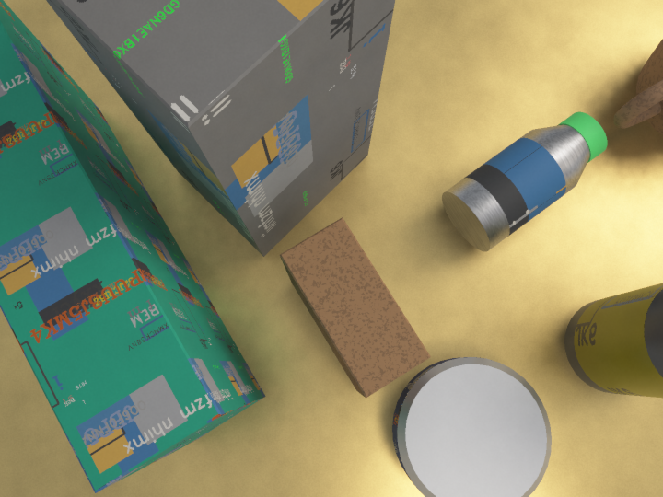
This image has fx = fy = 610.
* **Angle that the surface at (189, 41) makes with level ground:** 0 deg
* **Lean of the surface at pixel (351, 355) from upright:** 90 deg
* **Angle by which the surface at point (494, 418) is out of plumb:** 90 deg
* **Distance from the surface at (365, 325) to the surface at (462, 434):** 10.1 cm
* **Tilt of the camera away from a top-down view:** 11 deg
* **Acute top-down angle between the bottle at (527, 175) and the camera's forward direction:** 53 deg
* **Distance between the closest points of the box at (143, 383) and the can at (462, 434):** 7.7 cm
